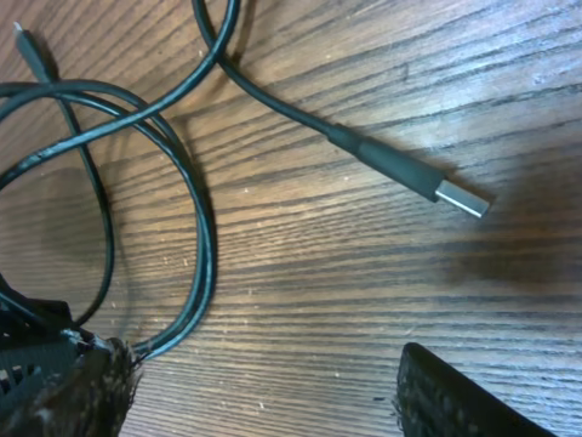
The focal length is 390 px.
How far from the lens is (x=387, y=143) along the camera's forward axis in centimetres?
12.2

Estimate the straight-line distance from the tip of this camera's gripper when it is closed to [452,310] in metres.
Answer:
0.061

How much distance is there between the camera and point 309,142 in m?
0.135

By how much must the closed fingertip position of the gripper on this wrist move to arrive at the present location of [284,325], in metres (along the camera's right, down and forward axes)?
(0.002, 0.008, 0.059)

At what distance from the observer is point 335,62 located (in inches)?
4.94

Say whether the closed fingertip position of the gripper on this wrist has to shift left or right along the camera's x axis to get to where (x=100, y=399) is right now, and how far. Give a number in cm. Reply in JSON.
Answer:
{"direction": "left", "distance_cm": 3.1}

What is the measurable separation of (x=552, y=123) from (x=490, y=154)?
15 mm

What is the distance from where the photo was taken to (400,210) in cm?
12.4

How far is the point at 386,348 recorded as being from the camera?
135 millimetres

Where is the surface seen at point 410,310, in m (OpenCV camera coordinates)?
(0.038, 0.029, 0.128)

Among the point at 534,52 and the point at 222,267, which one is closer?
the point at 534,52

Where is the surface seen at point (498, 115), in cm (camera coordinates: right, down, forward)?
(5.5, -2.7, 10.7)

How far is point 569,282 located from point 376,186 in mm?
57

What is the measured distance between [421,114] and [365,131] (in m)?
0.017

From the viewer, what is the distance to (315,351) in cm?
14.9

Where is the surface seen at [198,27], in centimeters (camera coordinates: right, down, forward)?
(-3.6, -7.4, 14.9)

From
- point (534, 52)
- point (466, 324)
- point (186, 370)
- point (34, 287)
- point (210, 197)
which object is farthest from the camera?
point (34, 287)

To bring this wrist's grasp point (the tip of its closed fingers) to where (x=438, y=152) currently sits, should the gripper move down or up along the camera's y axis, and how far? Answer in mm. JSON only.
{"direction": "up", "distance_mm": 53}

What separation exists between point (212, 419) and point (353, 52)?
0.169m

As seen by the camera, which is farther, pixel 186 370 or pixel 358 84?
pixel 186 370

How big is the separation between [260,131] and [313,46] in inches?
1.35

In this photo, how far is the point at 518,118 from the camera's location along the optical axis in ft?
0.343

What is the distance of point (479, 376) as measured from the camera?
4.78 inches

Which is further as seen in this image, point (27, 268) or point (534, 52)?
point (27, 268)

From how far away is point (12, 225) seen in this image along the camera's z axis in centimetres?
24.9

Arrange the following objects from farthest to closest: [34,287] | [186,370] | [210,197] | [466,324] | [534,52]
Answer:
[34,287], [186,370], [210,197], [466,324], [534,52]
